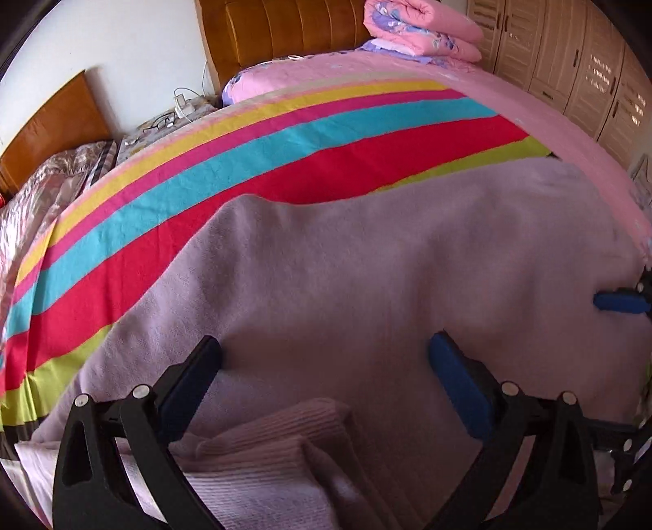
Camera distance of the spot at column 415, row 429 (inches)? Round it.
3 inches
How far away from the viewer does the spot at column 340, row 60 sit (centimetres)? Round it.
84 centimetres
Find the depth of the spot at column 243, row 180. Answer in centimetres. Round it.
19 centimetres
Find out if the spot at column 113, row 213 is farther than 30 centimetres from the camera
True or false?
False
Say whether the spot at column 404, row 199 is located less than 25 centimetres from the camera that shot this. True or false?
True
